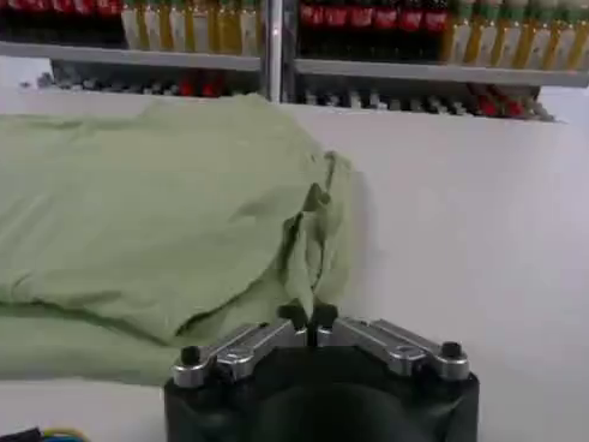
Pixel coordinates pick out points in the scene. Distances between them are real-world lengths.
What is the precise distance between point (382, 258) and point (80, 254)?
20.9 centimetres

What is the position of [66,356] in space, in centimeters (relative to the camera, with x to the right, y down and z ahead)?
(-11.7, 6.9, 20.2)

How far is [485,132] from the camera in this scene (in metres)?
0.515

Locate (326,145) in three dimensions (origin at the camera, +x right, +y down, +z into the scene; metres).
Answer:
(0.037, -0.086, 0.457)

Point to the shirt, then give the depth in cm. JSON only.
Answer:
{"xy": [114, 216], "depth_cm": 31.3}

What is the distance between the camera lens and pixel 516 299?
0.250m

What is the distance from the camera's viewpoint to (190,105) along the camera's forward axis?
0.524 meters

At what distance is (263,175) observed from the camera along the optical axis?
14.74 inches

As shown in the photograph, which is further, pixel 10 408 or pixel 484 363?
pixel 484 363

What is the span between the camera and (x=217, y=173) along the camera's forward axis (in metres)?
0.377

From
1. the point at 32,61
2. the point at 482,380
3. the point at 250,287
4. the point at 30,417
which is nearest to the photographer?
the point at 30,417

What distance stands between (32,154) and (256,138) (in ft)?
0.752

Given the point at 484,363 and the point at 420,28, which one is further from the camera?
the point at 420,28

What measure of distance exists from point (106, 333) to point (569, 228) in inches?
13.95

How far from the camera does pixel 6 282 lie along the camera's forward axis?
0.794 ft

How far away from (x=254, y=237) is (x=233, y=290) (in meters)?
0.054

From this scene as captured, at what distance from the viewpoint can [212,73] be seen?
1459 mm

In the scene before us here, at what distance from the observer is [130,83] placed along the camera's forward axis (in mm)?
1499
